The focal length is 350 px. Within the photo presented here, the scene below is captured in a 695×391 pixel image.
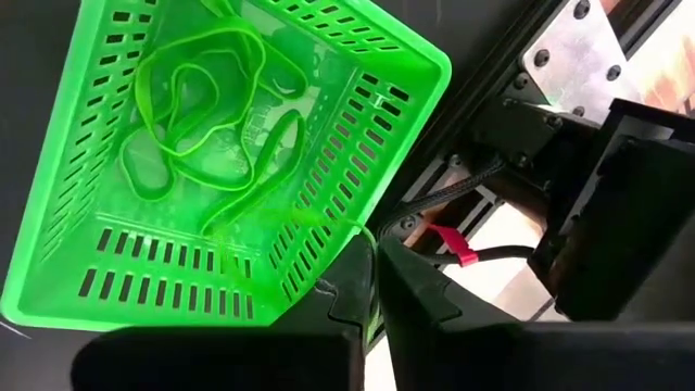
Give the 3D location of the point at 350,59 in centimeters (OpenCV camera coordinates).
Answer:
(0.2, -6.4, 16.9)

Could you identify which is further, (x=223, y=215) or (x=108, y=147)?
(x=223, y=215)

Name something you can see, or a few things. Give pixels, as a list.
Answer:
- thin green band (369, 236)

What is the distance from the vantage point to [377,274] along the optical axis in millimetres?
95

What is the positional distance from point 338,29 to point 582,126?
11.0 centimetres

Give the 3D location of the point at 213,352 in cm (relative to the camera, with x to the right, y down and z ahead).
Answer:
(-1.3, 1.6, 3.4)

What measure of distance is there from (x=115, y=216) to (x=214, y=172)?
1.98 inches

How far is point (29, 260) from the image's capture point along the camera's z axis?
0.113 m

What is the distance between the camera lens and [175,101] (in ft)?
0.504

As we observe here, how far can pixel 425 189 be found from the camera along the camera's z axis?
21.1 cm

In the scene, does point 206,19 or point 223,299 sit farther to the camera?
point 223,299

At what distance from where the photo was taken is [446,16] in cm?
18.0

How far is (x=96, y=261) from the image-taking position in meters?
0.149

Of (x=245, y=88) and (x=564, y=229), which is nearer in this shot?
(x=564, y=229)

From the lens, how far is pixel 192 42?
0.478 feet

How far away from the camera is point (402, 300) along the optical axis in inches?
2.99

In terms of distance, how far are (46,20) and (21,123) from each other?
0.043 m
